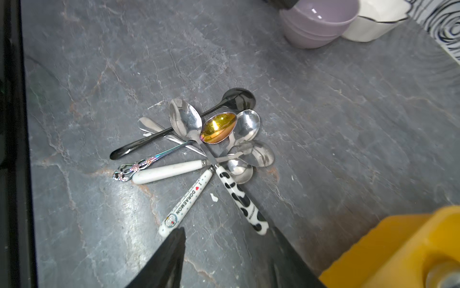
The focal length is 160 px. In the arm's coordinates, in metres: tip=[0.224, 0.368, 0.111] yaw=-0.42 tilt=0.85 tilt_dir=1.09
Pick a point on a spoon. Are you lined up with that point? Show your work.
Spoon: at (238, 99)
Where the gripper would land if it went straight down: (220, 224)
Gap right in the image ≈ 0.024 m
Gap up in the image ≈ 0.160 m
Image right, in the arm's axes = (cos(yaw), sin(yaw)) = (cos(-0.42), sin(-0.42)) = (0.913, -0.408)
Image up, in the arm's axes = (-sin(yaw), cos(yaw)) = (0.408, 0.913)
Move = gap right × image right + gap up × image up = 0.024 × (0.913, -0.408) + 0.160 × (0.408, 0.913) = (0.087, 0.136) m
Goal = tip + move = (0.224, 0.368) + (0.087, 0.136) = (0.311, 0.504) m
Distance to move = √(0.087² + 0.136²) = 0.161 m
Lined up (within 0.02 m)? 0.161 ≥ 0.02, so no
